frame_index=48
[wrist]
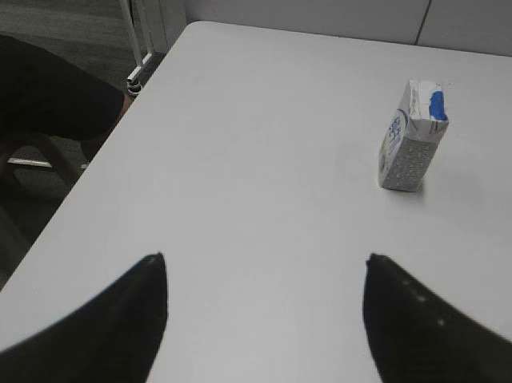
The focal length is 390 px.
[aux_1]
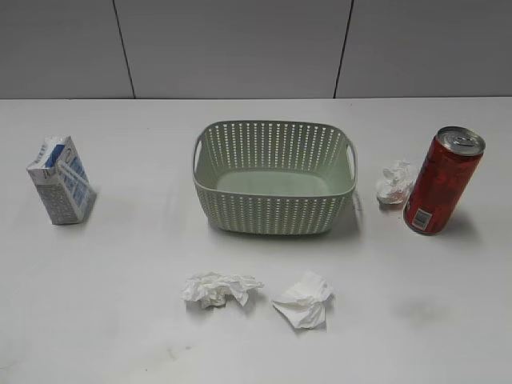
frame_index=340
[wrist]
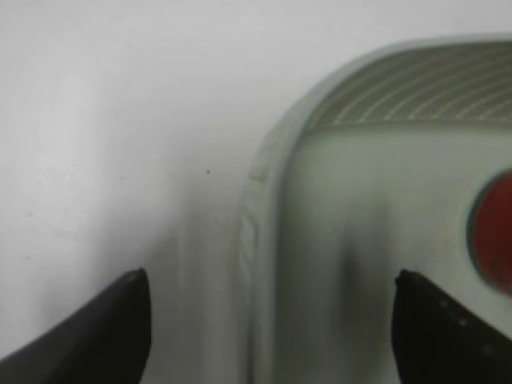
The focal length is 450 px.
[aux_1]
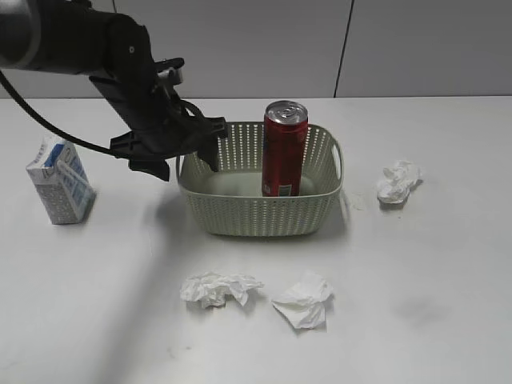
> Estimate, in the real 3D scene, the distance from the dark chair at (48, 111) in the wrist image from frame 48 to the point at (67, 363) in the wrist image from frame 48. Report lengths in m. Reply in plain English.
0.599 m or so.
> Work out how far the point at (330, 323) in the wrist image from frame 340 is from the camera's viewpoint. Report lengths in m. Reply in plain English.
It's roughly 0.186 m from the lens.
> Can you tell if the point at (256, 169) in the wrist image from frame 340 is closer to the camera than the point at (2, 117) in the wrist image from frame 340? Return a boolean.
False
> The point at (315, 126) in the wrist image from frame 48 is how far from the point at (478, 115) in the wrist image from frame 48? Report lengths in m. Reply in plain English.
Approximately 0.223 m.
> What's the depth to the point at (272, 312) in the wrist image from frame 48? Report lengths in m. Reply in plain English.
About 0.347 m from the camera.
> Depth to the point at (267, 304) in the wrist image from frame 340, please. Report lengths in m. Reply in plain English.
The depth is 0.184 m.
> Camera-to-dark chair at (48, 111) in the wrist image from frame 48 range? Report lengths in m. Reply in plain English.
Estimated at 0.581 m.
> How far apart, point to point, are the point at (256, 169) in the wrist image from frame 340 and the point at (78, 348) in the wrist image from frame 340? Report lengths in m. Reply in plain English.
Somewhere around 0.109 m.
